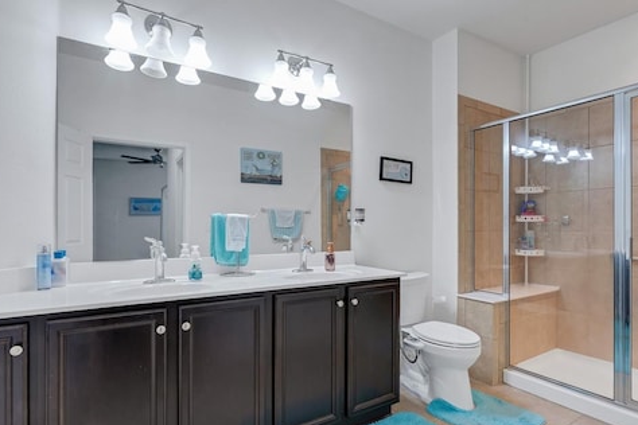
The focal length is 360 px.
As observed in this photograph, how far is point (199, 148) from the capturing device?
6.76ft

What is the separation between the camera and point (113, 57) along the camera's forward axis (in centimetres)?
183

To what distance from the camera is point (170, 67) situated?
78.6 inches

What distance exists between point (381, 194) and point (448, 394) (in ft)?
4.61

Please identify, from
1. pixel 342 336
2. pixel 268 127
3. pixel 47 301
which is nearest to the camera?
pixel 47 301

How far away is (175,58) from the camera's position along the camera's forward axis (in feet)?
6.48

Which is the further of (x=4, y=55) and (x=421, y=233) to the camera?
(x=421, y=233)

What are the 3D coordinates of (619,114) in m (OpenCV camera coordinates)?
(1.87, -0.60, 2.13)

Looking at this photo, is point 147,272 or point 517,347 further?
point 517,347

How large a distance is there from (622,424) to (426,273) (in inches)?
56.2

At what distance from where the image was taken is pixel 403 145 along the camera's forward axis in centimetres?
281

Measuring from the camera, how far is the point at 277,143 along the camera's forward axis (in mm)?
2301

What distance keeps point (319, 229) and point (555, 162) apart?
2081 millimetres

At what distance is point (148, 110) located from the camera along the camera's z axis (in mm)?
1951

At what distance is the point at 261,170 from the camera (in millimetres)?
2221

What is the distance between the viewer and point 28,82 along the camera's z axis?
5.38 feet

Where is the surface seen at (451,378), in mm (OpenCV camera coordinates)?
(830, 1034, 2173)

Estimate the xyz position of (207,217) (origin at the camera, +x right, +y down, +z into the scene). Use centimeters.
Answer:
(-60, 3, 205)

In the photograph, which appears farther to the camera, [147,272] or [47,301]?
[147,272]

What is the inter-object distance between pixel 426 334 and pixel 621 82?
239cm

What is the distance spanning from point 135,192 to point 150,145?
25 centimetres

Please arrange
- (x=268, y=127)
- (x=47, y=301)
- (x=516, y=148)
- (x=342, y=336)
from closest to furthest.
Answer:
(x=47, y=301) < (x=342, y=336) < (x=268, y=127) < (x=516, y=148)

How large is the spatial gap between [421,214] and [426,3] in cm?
152
